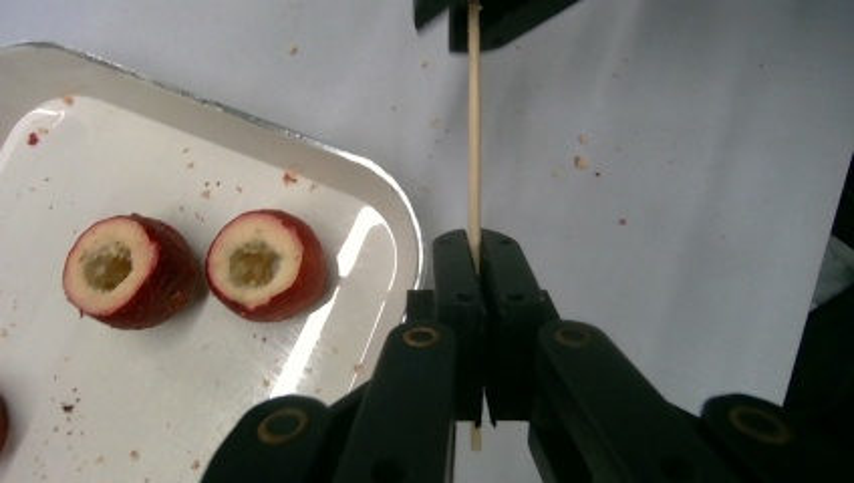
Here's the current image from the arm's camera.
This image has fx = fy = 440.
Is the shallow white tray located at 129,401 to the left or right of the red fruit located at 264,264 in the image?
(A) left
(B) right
A
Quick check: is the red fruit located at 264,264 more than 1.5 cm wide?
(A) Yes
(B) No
A
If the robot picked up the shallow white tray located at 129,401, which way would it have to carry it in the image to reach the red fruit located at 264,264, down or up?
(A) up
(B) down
A
